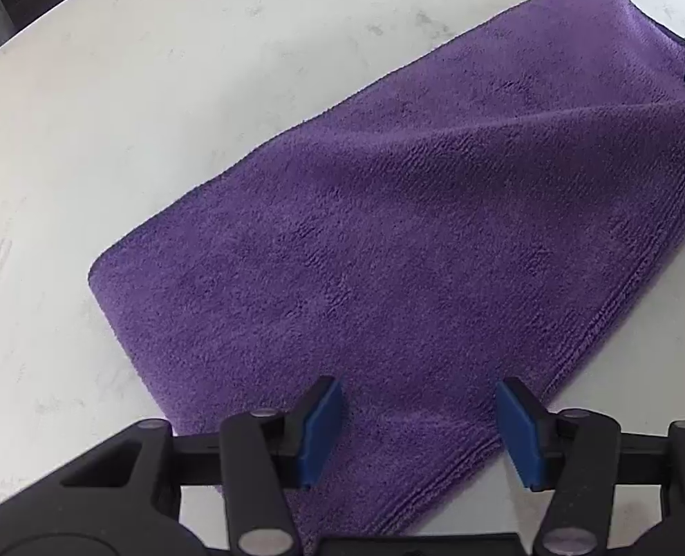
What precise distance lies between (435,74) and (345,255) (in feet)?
0.338

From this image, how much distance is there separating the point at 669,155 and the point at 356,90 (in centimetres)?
14.5

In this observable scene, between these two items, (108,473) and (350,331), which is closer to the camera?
(108,473)

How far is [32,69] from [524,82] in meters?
0.348

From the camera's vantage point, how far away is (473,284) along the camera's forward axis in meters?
0.171

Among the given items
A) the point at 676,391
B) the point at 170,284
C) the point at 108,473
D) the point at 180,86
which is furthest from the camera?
the point at 180,86

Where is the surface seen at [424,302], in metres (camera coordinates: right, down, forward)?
(0.027, 0.008, 0.171)

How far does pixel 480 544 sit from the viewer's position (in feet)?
0.195

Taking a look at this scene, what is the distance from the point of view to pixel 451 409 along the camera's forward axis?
0.503ft

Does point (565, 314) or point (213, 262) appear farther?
point (213, 262)

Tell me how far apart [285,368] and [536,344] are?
0.082m

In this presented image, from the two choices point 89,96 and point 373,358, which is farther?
point 89,96

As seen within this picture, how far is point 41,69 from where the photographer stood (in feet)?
1.042

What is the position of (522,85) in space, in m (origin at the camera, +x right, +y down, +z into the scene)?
(0.080, -0.088, 0.213)

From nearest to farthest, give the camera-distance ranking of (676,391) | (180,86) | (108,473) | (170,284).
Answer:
1. (108,473)
2. (676,391)
3. (170,284)
4. (180,86)

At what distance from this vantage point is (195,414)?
0.162 meters

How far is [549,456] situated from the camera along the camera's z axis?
0.090 meters

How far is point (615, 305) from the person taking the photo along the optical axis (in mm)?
158

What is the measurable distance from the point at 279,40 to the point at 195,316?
0.171 m

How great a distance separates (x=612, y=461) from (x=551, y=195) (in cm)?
12.7

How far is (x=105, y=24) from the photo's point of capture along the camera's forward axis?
1.081 feet

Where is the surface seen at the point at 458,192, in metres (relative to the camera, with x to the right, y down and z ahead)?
(0.043, -0.032, 0.187)

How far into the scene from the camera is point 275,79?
0.250 metres
